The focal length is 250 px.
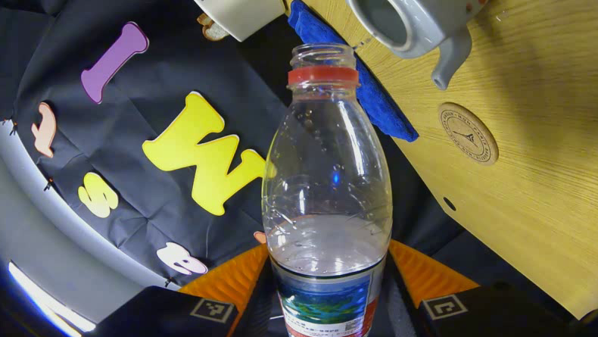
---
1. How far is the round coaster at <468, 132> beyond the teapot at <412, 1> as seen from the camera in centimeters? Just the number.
19.8
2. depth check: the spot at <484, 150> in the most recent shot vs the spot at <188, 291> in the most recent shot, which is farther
spot at <484, 150> in the most recent shot
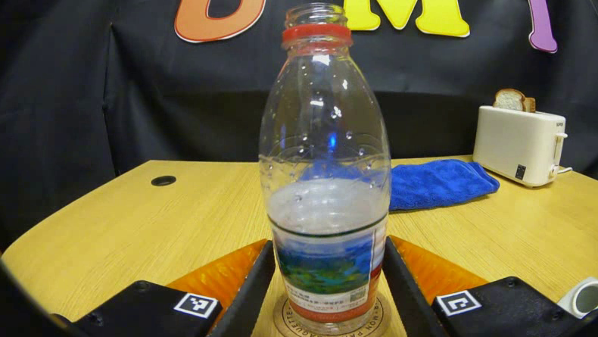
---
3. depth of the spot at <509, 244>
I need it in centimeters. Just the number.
18.2
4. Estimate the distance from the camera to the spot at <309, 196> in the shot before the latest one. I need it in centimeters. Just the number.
8.9
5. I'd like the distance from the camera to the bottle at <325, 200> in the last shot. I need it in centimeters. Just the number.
8.7
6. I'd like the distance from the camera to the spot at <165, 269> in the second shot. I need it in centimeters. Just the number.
19.5
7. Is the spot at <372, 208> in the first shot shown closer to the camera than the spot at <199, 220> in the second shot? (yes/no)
Yes
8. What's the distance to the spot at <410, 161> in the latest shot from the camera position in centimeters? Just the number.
48.2
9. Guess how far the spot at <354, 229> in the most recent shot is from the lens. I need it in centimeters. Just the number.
9.0
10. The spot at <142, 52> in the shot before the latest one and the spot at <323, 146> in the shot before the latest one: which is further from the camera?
spot at <142, 52> in the shot before the latest one
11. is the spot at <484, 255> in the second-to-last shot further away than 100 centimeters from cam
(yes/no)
No
